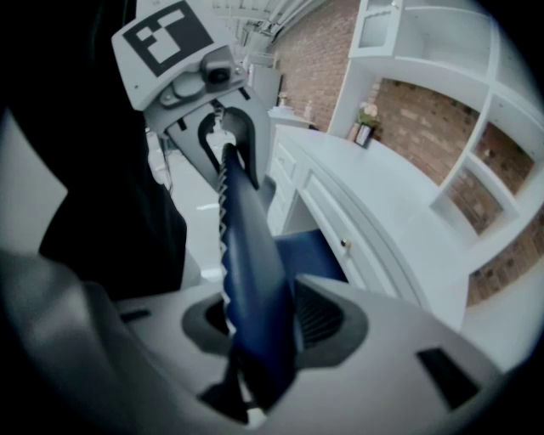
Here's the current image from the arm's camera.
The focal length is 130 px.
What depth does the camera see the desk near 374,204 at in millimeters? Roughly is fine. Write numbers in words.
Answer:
Two hundred thirty-five millimetres.
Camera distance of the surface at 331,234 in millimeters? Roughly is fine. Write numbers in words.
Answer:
Three hundred thirty-two millimetres.
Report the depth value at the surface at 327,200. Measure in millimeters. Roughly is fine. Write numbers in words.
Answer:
Three hundred thirty-four millimetres.
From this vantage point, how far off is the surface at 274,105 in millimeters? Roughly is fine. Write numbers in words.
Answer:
Two thousand sixty millimetres.
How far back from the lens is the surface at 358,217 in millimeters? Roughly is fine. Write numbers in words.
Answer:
Two hundred forty-seven millimetres.
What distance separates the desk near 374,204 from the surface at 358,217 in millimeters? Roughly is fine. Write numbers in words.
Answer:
Forty-eight millimetres.
